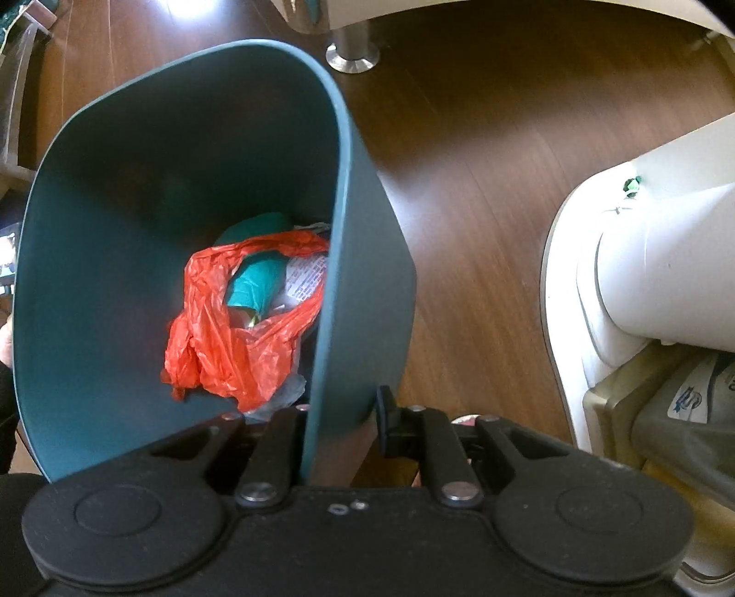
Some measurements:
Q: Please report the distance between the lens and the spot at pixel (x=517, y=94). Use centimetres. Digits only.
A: 27.7
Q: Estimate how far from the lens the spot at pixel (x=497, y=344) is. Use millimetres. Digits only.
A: 271
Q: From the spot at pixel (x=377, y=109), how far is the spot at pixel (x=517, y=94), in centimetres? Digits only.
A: 15.3
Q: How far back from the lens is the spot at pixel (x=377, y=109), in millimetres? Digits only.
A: 271
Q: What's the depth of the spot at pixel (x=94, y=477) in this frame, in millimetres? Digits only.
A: 47
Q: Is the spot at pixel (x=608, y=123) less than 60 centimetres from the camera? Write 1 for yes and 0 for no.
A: 1
